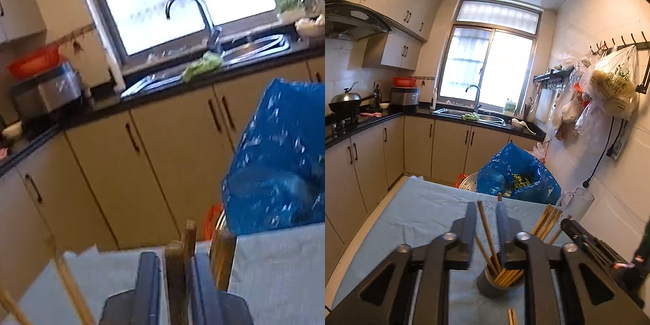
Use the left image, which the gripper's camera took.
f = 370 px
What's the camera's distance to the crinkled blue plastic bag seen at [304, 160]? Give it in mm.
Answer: around 693 millimetres
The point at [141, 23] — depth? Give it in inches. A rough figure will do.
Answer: around 80 inches
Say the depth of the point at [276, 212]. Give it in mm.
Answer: around 663 millimetres
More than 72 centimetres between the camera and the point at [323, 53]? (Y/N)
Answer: Y
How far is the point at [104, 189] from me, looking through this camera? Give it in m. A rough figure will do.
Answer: around 1.75 metres
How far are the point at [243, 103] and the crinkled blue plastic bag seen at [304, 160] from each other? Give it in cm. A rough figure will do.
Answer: around 71 centimetres
